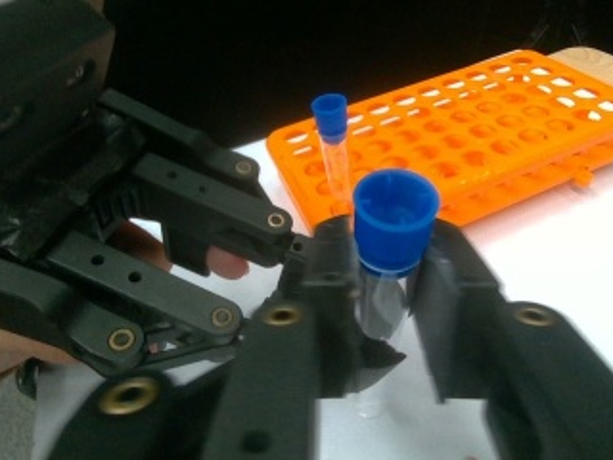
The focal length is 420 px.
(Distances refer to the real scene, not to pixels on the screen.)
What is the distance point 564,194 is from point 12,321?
0.311m

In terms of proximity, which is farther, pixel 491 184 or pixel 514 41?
pixel 514 41

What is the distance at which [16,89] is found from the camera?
0.110 m

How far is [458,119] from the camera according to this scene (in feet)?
0.955

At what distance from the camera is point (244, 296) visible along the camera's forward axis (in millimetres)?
271

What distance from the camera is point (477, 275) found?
70 mm

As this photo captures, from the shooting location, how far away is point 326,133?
19.5cm

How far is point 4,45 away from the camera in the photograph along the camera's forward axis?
0.359 feet

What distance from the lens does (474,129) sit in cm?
27.6

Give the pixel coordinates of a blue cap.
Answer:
(393, 219)

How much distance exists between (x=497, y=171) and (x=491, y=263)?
0.057 metres

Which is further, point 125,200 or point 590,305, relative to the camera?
point 590,305

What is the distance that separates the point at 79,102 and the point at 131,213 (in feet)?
0.129

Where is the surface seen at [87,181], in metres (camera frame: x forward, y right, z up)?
(0.134, -0.067, 0.015)

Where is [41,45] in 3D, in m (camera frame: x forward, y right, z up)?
(0.116, -0.070, 0.049)

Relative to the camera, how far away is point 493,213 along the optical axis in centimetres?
28.0

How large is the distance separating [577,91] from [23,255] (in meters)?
0.342

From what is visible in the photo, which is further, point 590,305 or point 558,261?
point 558,261
